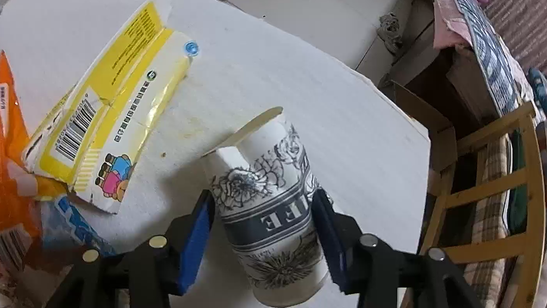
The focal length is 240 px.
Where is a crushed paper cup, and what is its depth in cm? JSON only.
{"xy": [265, 202], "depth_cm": 9.4}
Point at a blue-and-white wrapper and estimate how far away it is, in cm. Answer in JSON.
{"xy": [70, 222], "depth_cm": 7.1}
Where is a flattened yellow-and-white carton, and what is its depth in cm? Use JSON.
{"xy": [109, 96], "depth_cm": 10.2}
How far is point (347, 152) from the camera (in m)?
0.173
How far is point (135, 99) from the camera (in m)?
0.114
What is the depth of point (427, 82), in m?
0.562
